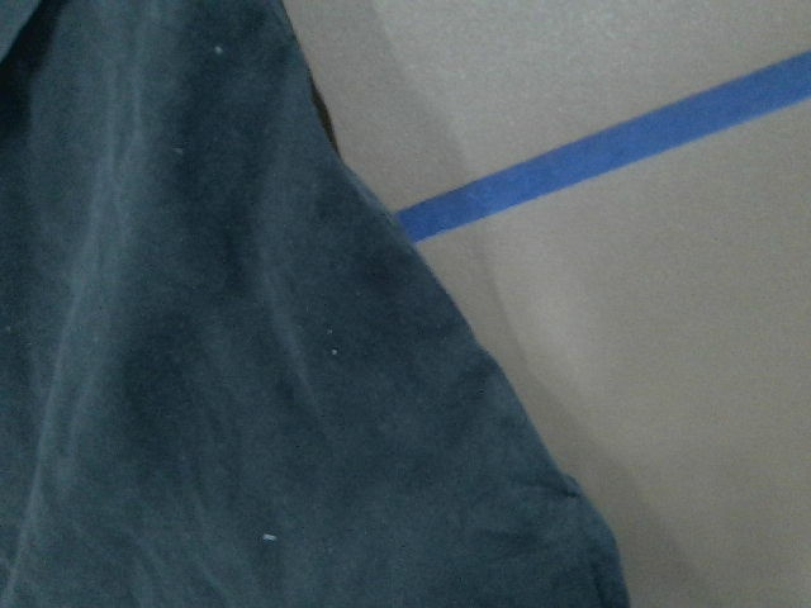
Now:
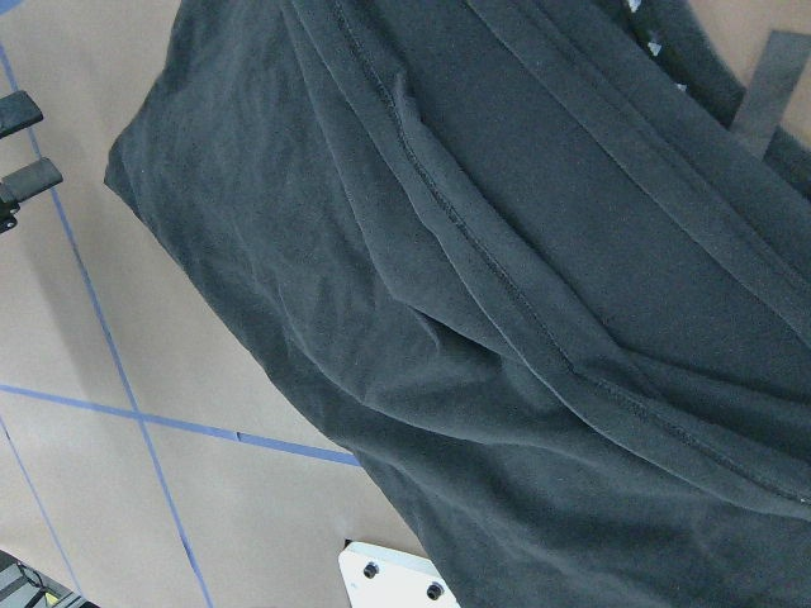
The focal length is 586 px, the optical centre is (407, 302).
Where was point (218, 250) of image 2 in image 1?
out of view
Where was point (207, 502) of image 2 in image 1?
out of view
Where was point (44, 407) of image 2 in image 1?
out of view
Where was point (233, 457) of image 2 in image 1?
out of view
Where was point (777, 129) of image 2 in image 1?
out of view
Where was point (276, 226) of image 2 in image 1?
out of view
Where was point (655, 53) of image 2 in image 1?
out of view
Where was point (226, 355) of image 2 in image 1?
out of view
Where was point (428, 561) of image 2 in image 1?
out of view
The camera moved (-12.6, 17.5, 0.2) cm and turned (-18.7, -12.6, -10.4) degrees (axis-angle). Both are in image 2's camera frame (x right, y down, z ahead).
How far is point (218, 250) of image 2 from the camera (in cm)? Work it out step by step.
In image 1: out of view, so can't triangulate
Depth ≈ 44.1 cm
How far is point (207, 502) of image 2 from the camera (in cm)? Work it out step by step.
In image 1: out of view, so can't triangulate
Depth ≈ 60.6 cm
